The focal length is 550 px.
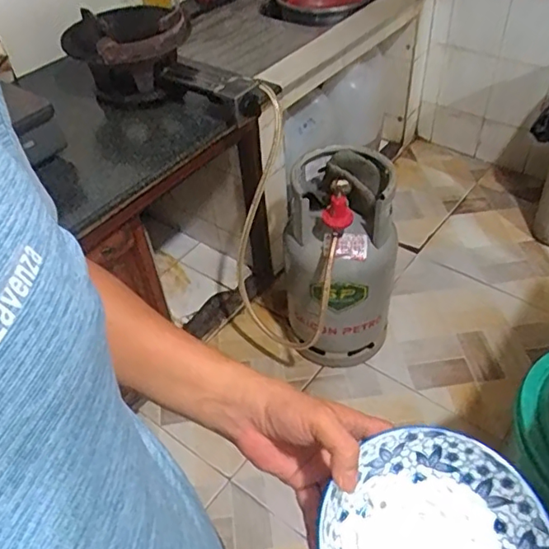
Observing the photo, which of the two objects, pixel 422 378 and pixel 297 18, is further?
pixel 297 18

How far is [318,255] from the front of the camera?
1.340 meters

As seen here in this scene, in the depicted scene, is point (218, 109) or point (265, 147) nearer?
point (218, 109)

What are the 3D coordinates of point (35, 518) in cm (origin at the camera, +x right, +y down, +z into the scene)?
(-8.7, 8.9, 20.2)

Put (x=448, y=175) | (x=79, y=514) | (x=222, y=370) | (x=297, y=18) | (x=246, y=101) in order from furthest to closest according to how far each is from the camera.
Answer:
(x=448, y=175)
(x=297, y=18)
(x=246, y=101)
(x=222, y=370)
(x=79, y=514)

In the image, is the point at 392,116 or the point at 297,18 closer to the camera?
the point at 297,18

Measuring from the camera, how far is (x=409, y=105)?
2.196 meters

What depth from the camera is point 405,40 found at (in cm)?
200.6

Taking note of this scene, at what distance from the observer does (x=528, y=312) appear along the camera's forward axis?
5.355 ft

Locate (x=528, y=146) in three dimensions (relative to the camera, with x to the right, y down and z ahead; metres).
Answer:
(0.797, -0.402, 1.737)

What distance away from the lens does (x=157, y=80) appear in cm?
132.8

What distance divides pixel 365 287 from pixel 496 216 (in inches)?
29.70

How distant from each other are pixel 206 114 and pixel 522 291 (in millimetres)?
1079

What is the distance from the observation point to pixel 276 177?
1626mm

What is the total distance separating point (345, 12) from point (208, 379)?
176.9 cm

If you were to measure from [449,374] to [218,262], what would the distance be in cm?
81.8

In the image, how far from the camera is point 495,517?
44.1cm

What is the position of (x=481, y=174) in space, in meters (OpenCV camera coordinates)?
(0.760, -0.367, 2.032)

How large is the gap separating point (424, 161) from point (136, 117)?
1295 millimetres

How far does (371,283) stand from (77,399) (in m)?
1.185

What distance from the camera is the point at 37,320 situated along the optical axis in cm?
21.4

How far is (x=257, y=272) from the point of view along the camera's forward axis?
1.820 metres

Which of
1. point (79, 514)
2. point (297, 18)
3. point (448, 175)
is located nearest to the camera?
point (79, 514)
